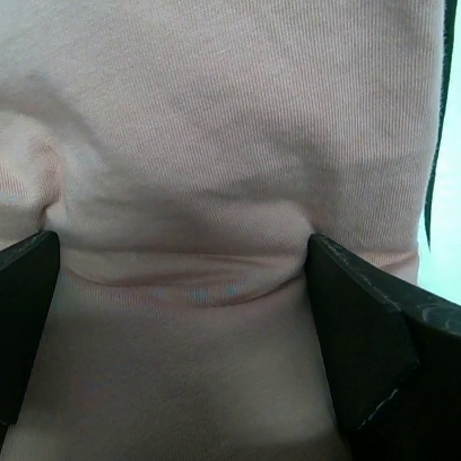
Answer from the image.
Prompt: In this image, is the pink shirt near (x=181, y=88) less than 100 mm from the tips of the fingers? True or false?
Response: True.

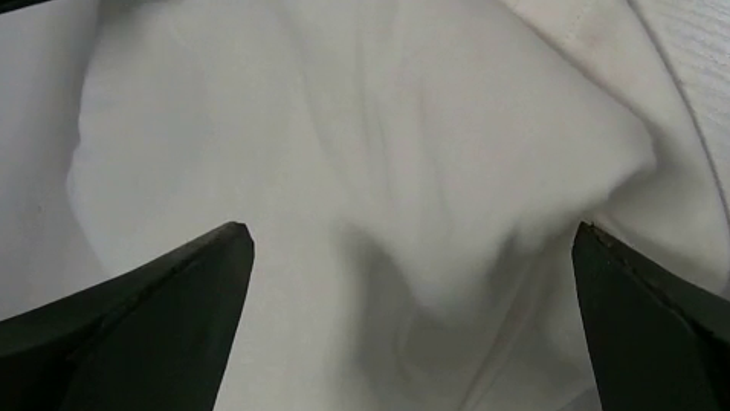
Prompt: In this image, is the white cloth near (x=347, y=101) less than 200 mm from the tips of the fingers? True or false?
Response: True.

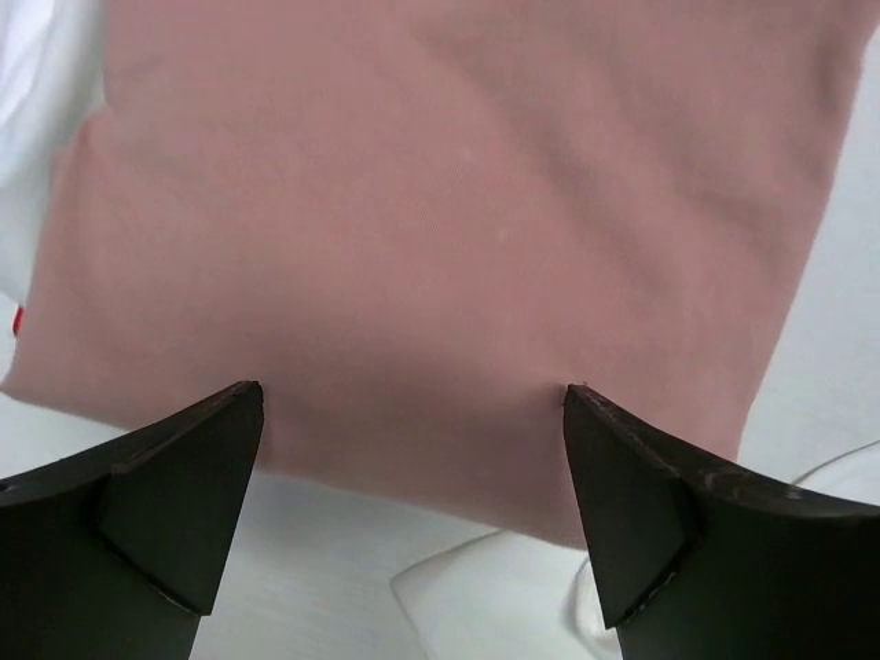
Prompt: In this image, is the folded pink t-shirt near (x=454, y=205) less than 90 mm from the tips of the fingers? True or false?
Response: True.

